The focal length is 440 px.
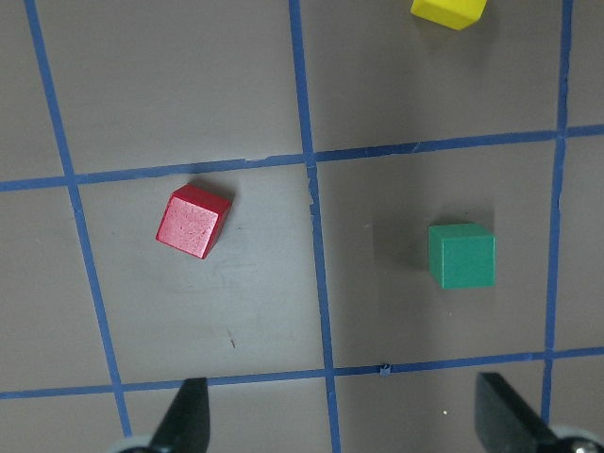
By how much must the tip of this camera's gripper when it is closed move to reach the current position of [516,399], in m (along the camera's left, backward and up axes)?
(-0.048, 0.036, 0.009)

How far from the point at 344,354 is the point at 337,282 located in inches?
3.35

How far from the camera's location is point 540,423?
0.113 meters

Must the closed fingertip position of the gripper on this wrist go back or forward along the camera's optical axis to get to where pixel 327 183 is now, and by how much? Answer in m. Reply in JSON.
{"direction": "forward", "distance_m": 0.273}

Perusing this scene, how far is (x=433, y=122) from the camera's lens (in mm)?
416

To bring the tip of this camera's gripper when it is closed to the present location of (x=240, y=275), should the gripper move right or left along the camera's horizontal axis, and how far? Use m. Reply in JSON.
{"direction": "left", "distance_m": 0.081}

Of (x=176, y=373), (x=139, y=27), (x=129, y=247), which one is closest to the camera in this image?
(x=139, y=27)

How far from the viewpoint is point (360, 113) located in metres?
0.416

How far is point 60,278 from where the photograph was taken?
1.520 ft

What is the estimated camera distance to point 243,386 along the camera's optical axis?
493 millimetres

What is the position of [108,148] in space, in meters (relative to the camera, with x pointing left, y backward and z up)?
(0.194, -0.428, 0.076)

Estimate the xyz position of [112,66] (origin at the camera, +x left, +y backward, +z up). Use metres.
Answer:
(0.181, -0.408, 0.149)

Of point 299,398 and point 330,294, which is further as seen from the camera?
point 299,398

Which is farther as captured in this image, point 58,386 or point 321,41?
point 58,386

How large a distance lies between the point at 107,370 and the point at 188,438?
0.429 meters

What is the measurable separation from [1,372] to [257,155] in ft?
1.266

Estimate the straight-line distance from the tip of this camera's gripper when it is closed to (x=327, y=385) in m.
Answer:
0.352

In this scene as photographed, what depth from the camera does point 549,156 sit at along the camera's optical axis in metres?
0.422

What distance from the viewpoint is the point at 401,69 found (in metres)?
0.405

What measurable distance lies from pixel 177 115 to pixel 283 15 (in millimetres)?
135

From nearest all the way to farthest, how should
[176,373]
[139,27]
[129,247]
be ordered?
[139,27] < [129,247] < [176,373]

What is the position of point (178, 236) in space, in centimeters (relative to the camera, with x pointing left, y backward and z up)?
(11.6, -39.9, -1.0)

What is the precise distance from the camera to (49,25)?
1.310 feet

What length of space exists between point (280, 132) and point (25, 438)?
1.547 ft

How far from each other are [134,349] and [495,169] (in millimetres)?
426

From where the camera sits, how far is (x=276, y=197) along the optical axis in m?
0.438

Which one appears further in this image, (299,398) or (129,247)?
(299,398)
